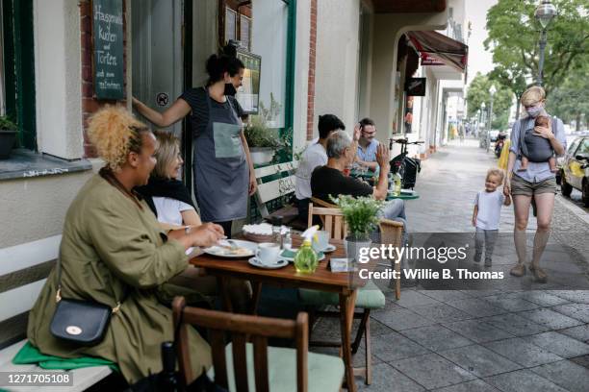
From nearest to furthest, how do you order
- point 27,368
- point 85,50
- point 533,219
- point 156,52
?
1. point 27,368
2. point 85,50
3. point 156,52
4. point 533,219

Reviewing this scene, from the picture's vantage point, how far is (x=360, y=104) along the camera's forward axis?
36.2ft

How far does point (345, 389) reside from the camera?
3.32 m

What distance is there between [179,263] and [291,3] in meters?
5.19

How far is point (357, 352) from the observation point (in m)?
3.88

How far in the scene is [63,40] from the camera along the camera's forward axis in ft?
9.99

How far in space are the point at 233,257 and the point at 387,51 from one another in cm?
905

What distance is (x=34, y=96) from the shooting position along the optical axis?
3.16 meters

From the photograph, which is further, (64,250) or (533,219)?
(533,219)

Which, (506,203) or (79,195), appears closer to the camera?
(79,195)

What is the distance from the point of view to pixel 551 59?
85.7 ft

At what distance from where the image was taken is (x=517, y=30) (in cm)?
2670

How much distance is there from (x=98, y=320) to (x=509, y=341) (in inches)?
121

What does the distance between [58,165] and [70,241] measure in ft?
2.72

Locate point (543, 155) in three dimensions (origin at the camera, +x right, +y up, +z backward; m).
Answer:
(2.44, 0.40, -5.44)

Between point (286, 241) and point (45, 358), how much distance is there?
4.67 ft

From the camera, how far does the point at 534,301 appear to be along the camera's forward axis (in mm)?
5113

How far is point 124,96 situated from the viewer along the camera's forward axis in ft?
11.6

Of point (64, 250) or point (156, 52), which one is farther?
point (156, 52)

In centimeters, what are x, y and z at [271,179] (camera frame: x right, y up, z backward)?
(-26, 19, -629)

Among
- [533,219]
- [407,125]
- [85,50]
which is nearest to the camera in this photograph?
[85,50]

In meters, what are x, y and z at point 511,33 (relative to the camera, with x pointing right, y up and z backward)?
(10.50, 7.89, -26.89)

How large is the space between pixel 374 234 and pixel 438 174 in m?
14.0
